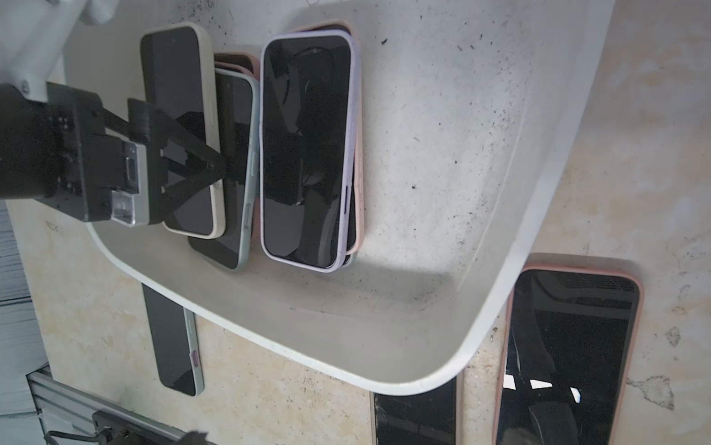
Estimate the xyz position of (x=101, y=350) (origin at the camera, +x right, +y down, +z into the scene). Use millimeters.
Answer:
(-396, 187, 465)

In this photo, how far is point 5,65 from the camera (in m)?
0.158

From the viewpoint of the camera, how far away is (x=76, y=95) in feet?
0.545

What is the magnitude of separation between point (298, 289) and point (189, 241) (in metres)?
0.113

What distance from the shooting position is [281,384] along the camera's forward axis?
322 mm

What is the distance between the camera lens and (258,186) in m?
0.258

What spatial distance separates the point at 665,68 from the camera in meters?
0.175

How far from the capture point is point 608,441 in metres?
0.193

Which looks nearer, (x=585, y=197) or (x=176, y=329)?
(x=585, y=197)

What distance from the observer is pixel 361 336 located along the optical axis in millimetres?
220

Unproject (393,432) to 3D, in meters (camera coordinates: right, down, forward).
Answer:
(0.035, 0.179, 0.263)

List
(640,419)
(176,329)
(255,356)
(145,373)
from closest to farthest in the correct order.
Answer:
(640,419) → (255,356) → (176,329) → (145,373)

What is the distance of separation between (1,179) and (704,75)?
0.363 m

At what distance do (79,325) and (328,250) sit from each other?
511mm

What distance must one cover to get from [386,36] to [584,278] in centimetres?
20.2

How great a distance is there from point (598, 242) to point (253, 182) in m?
0.248

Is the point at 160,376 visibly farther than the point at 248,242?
Yes

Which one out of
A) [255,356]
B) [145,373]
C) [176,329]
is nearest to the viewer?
[255,356]

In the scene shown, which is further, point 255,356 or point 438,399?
point 255,356

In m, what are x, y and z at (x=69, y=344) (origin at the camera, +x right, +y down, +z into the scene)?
(-0.481, 0.192, 0.502)

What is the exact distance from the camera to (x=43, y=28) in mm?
167

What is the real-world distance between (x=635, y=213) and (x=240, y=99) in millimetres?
273

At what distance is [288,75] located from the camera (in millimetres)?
222
